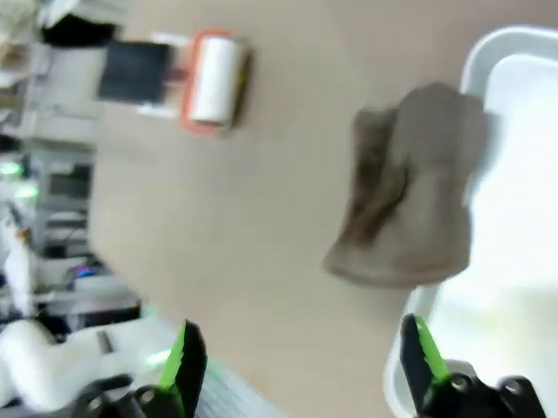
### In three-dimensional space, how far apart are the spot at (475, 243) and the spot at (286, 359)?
Somewhere around 254 mm.

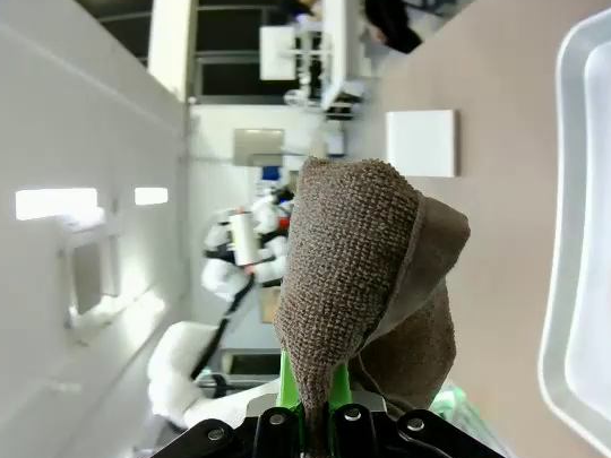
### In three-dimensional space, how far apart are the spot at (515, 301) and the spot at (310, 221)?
Somewhere around 420 mm.

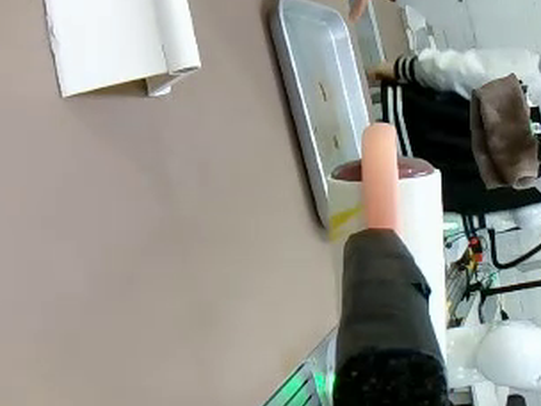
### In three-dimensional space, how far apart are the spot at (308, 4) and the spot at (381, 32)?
Somewhere around 1289 mm.

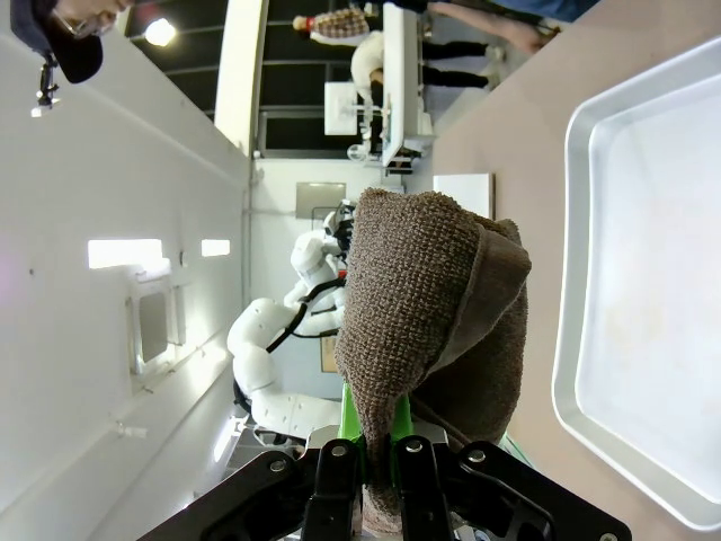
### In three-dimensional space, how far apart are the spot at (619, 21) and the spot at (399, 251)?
Somewhere around 412 mm.

